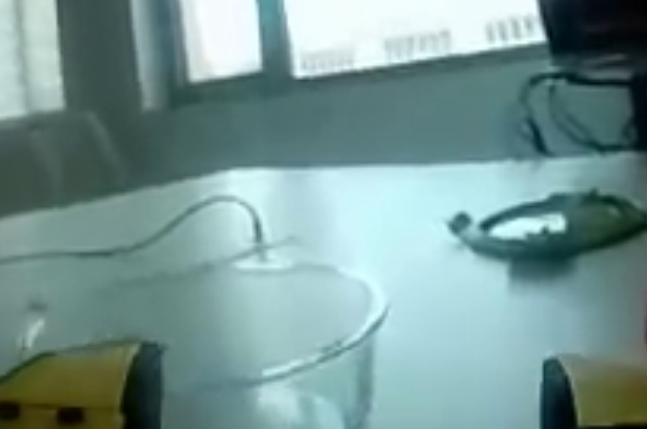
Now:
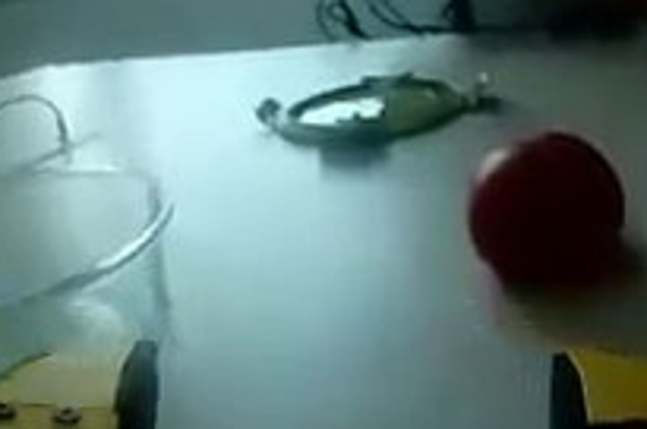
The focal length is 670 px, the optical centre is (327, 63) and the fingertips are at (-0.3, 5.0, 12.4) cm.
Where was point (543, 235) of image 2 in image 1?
out of view
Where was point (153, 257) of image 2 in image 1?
[362, 355]
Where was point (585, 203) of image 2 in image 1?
out of view
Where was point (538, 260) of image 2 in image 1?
out of view
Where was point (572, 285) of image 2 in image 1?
out of view
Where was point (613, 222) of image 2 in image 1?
out of view
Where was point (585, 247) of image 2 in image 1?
out of view
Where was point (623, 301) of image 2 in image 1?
out of view
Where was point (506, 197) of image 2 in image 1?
out of view
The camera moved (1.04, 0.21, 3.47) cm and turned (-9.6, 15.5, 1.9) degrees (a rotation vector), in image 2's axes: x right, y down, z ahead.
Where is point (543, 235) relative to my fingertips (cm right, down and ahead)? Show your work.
Same point in image 1: out of view, so can't triangulate
Depth ≈ 25.0 cm
Right of the camera ≈ 8.6 cm
Down from the camera ≈ 6.8 cm
From the fingertips = (right, down, depth) − fingertips = (8.6, 6.8, 25.0) − (-0.3, 5.0, 12.4) = (8.9, 1.8, 12.6) cm
Is that point where the fingertips would close? no
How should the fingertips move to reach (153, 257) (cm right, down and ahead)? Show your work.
Same point in image 1: (362, 355)
Lens distortion: too large to triangulate
Depth ≈ 34.7 cm
Right of the camera ≈ -9.6 cm
Down from the camera ≈ 10.6 cm
From the fingertips = (right, down, depth) − fingertips = (-9.6, 10.6, 34.7) − (-0.3, 5.0, 12.4) = (-9.3, 5.6, 22.3) cm
Is that point where the fingertips would close? no
